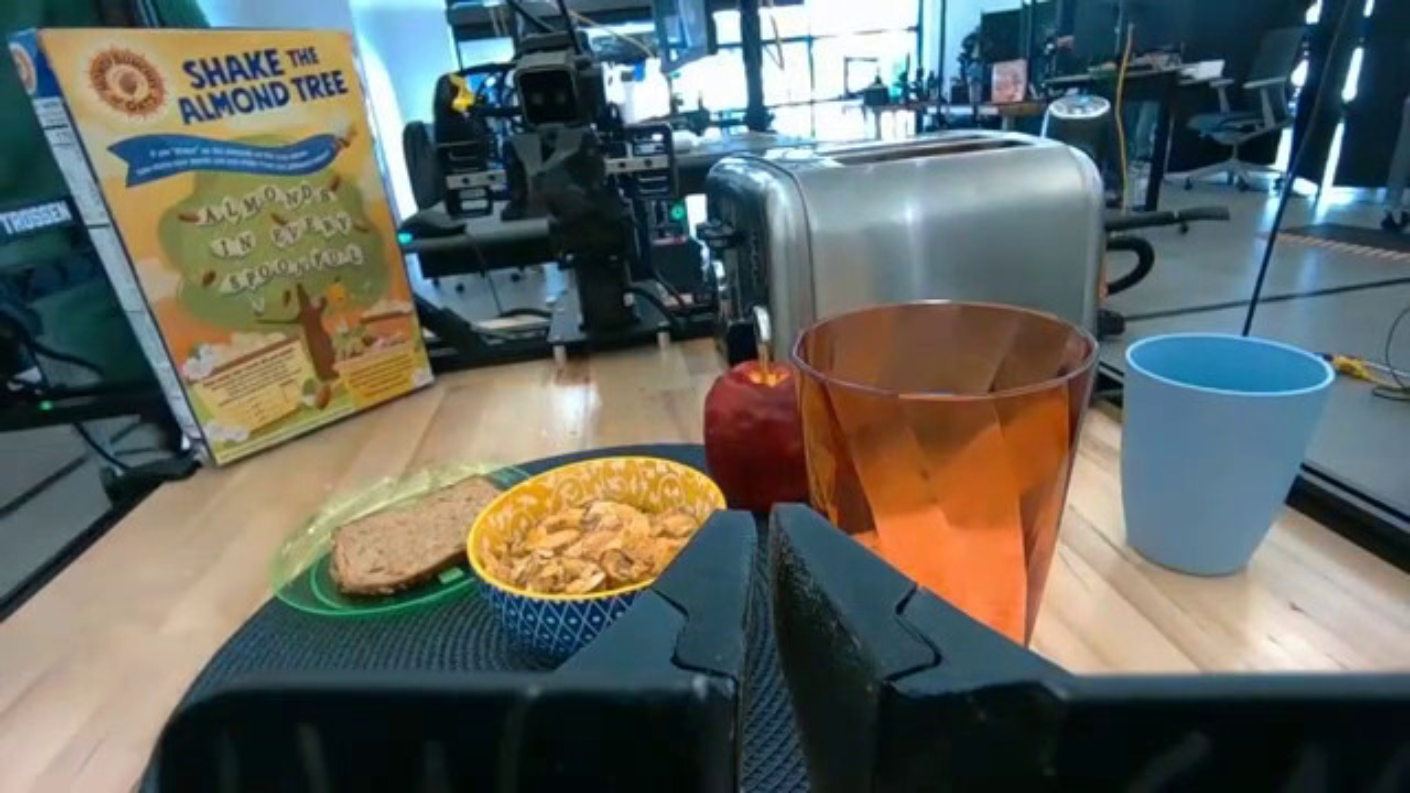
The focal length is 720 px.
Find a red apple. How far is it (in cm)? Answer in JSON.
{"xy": [752, 399], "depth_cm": 40.0}
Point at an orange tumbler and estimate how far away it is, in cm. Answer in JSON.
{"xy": [917, 375], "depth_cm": 26.2}
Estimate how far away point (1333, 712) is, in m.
0.034
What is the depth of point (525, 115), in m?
0.547
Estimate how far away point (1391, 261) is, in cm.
374.3
